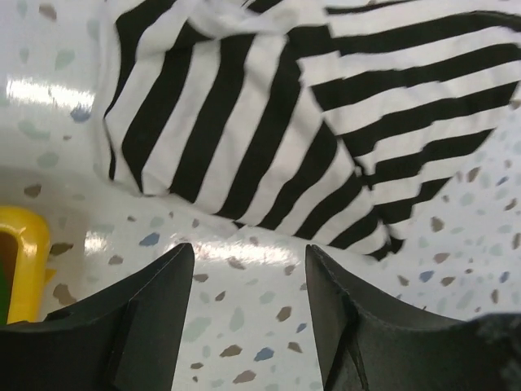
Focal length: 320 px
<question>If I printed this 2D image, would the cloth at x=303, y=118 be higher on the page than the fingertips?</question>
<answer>yes</answer>
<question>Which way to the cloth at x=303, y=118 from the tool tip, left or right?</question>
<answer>right</answer>
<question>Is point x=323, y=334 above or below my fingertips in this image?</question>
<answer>below</answer>
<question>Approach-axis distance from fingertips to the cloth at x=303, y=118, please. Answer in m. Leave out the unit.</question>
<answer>0.102</answer>
